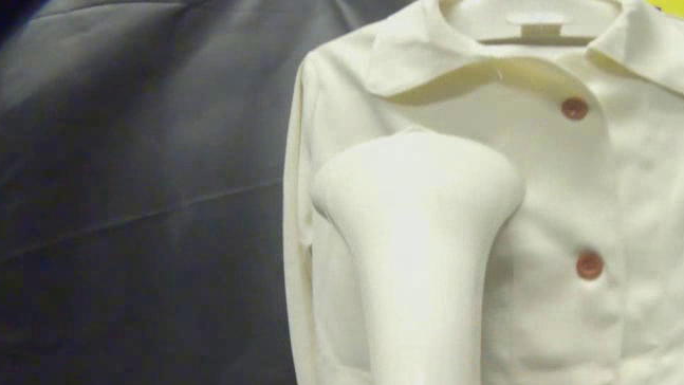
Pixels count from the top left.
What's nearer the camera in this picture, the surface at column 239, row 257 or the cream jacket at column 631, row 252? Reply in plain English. The cream jacket at column 631, row 252, I think.
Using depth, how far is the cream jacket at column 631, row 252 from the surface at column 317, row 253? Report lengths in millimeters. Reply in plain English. Estimated: 214 millimetres.
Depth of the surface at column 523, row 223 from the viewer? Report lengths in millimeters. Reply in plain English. About 176 millimetres.
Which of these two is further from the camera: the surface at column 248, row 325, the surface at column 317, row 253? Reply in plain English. That would be the surface at column 248, row 325.
